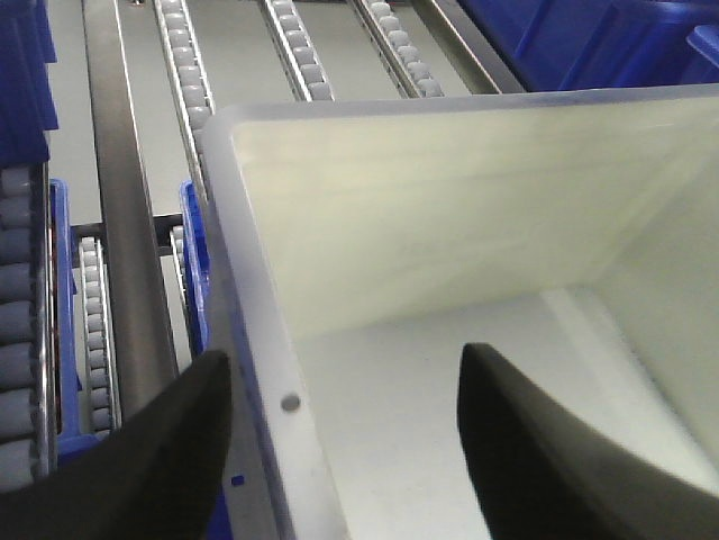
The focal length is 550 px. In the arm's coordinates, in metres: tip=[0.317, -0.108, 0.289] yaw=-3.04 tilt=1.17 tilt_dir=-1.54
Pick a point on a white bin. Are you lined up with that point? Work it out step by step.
White bin: at (540, 225)
Spot straight below the gripper: (316, 474)
Offset right in the picture ≈ 0.178 m
Offset up in the picture ≈ 0.241 m
Picture right, in the arm's axes = (cos(yaw), sin(yaw)) = (cos(-3.04), sin(-3.04)) = (-0.995, -0.101)
Picture up, in the arm's axes = (-sin(yaw), cos(yaw)) = (0.101, -0.995)
Move = offset right * picture right + offset up * picture up = 0.178 * (-0.995, -0.101) + 0.241 * (0.101, -0.995) = (-0.153, -0.258) m
Target = tip + move = (0.317, -0.108) + (-0.153, -0.258) = (0.164, -0.366) m
Distance to move = sqrt((-0.153)^2 + (-0.258)^2) = 0.300 m
Lined up (within 0.02 m)? 0.300 >= 0.02, so no
